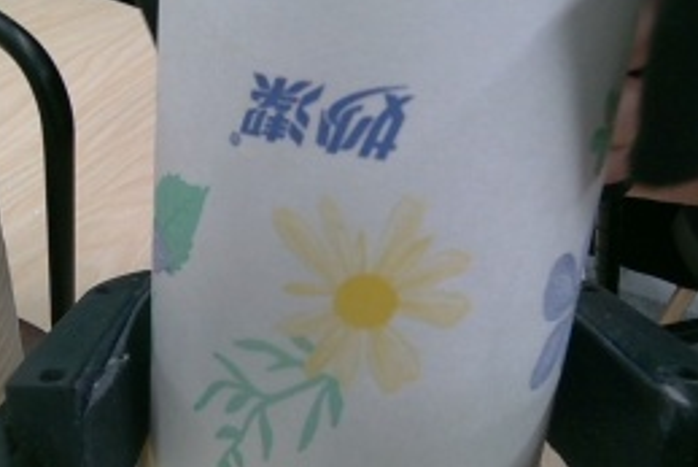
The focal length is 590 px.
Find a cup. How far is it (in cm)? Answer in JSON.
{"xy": [392, 79], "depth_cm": 5.0}
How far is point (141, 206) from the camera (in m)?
0.303
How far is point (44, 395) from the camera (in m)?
0.064
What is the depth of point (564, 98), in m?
0.054
